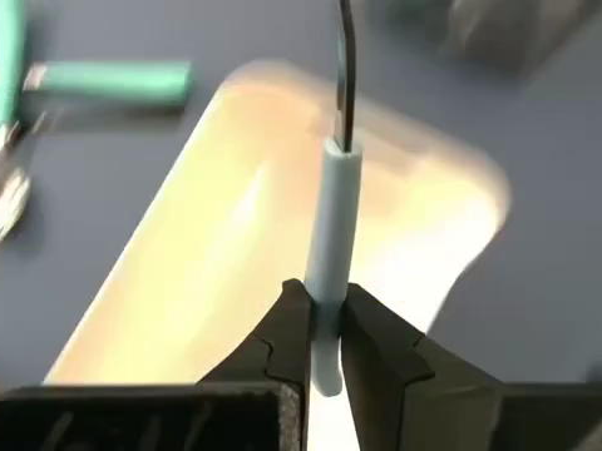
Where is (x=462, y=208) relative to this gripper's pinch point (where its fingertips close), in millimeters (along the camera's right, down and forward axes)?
(70, -28, 87)

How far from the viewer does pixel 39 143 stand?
28.9 centimetres

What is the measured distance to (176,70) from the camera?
0.27 metres

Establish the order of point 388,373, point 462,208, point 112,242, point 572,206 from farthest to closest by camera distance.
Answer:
1. point 112,242
2. point 572,206
3. point 462,208
4. point 388,373

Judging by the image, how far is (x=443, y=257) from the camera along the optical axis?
24.0cm

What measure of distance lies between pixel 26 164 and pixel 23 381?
0.498 feet

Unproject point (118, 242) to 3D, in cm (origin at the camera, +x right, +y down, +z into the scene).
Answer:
(-12.4, 1.2, 27.2)

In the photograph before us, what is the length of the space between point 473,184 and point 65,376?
0.20 m

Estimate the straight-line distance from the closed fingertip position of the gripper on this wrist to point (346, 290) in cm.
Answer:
1.7

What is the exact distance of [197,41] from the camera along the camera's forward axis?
0.29m

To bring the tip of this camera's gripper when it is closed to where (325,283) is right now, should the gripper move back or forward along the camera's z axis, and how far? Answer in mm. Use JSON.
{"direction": "back", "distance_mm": 19}

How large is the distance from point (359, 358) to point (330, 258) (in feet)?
0.07

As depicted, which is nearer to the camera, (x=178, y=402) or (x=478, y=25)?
(x=178, y=402)

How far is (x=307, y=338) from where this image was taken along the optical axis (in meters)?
0.07

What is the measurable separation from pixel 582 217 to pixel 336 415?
18.6 cm

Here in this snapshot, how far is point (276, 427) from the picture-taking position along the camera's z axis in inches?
1.40

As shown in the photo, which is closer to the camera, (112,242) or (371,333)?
(371,333)

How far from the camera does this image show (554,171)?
0.823 feet

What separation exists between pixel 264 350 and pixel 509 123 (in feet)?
0.82

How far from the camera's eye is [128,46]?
0.966 ft

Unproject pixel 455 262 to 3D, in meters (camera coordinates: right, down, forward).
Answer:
(0.071, 0.017, 0.188)

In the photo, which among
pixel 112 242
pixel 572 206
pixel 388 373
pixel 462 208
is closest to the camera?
pixel 388 373

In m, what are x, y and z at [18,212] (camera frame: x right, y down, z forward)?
(-0.196, -0.009, 0.273)

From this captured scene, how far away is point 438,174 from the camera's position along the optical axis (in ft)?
0.63

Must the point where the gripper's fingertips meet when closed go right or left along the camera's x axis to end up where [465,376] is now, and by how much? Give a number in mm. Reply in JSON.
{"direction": "right", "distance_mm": 18}

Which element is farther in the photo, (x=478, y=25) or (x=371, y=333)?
(x=478, y=25)

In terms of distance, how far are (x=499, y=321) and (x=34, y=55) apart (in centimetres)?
37.4
